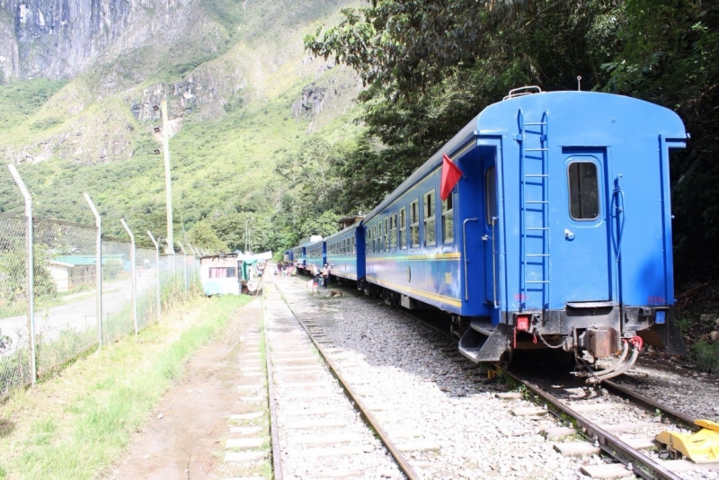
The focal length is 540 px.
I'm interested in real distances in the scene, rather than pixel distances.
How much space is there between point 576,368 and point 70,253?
6.87 m

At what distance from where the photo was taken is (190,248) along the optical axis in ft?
64.8

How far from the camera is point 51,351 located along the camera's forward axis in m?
6.68

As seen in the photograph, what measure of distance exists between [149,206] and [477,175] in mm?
70183

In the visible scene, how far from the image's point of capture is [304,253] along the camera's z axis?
147 feet

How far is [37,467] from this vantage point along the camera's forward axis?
13.7 ft

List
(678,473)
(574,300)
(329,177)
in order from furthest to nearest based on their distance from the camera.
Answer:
(329,177) → (574,300) → (678,473)

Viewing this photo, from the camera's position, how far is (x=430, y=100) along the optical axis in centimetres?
2128

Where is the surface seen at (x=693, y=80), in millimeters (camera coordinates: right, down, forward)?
(5861, -2800, 9484)

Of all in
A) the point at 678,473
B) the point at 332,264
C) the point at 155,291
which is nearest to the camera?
the point at 678,473

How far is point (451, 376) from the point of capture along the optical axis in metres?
7.19

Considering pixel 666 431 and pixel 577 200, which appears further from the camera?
pixel 577 200

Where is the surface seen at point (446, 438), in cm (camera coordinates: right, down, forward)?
(78, 179, 488)

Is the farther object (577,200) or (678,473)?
(577,200)

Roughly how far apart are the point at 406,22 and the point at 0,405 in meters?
9.27

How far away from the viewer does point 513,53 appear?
1405cm

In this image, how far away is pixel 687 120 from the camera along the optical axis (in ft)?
30.7

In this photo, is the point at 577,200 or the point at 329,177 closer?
the point at 577,200

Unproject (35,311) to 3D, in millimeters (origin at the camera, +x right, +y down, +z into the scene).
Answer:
(-3776, 833, 6297)

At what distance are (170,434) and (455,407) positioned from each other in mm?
2946

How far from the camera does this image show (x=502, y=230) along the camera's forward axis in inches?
225

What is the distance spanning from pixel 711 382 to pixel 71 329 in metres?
8.11

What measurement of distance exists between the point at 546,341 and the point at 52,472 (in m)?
4.89
